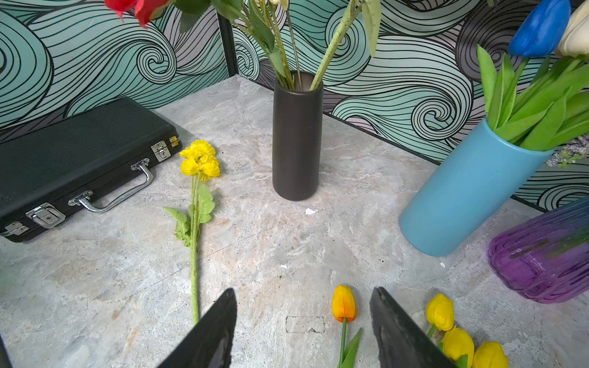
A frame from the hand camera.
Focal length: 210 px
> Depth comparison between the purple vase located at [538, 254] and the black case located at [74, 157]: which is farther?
the black case
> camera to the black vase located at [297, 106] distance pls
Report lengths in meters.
0.295 meters
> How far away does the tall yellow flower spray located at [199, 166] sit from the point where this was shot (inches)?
16.8 inches
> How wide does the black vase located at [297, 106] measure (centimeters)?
8.0 centimeters
